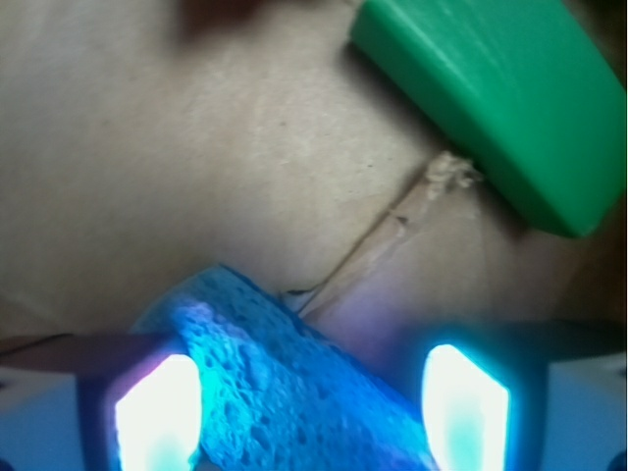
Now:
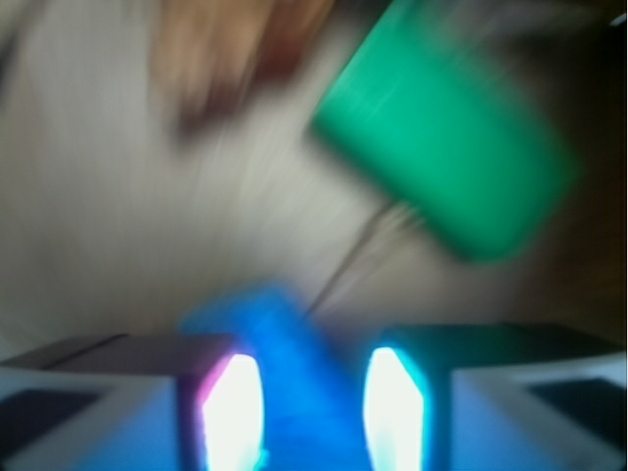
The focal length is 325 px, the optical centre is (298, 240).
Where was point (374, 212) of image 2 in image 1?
[417, 163]
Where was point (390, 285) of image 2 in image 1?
[427, 258]
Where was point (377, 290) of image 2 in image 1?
[410, 264]
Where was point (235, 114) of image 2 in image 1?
[250, 15]
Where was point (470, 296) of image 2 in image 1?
[520, 281]
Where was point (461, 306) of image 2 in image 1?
[508, 293]
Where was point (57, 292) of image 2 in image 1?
out of view
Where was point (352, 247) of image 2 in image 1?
[385, 207]
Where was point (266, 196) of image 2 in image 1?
[281, 130]
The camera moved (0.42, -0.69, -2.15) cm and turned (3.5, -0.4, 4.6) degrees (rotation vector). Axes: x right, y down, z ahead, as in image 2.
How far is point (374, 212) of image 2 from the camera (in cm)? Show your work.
Same point in image 1: (417, 163)
Lens distortion: small
With the camera's turn undone = (417, 163) rotated by (-3.5, 0.4, -4.6) degrees = (412, 174)
Shift in x = 412 − 374 = 38 px
Pixels from centre = 412 − 298 = 114 px
Depth = (focal length × move right − pixels from centre × move ahead) / shift = (325 × 0.42 − 114 × (-2.15)) / 38 = (136.5 − (-245.1)) / 38 = 381.6 / 38 = 10.0 cm
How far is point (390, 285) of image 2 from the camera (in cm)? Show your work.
Same point in image 1: (427, 258)
Lens distortion: small
With the camera's turn undone = (427, 258) rotated by (-3.5, 0.4, -4.6) degrees = (432, 267)
Shift in x = 432 − 390 = 42 px
Pixels from centre = 432 − 298 = 134 px
Depth = (focal length × move right − pixels from centre × move ahead) / shift = (325 × 0.42 − 134 × (-2.15)) / 42 = (136.5 − (-288.1)) / 42 = 424.6 / 42 = 10.1 cm
